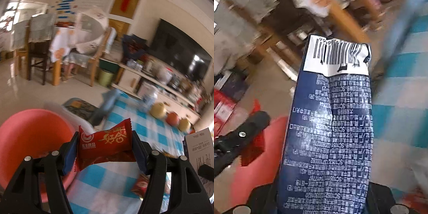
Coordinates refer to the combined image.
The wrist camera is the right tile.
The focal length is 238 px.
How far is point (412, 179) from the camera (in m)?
0.248
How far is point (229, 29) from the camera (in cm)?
171.4
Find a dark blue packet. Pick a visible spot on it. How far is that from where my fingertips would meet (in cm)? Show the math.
Where the fingertips would meet: at (325, 172), depth ≈ 12.9 cm
Dark blue packet: at (328, 160), depth ≈ 8.9 cm
Forward = object depth − fingertip depth = 8.9 − 12.9 = -4.0 cm
Right of the fingertips ≈ 0.1 cm
Down from the fingertips ≈ -1.6 cm
Straight-line distance = √(forward² + right² + down²) = √((-4.0)² + 0.1² + (-1.6)²) = 4.3 cm
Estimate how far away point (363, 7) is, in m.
1.694
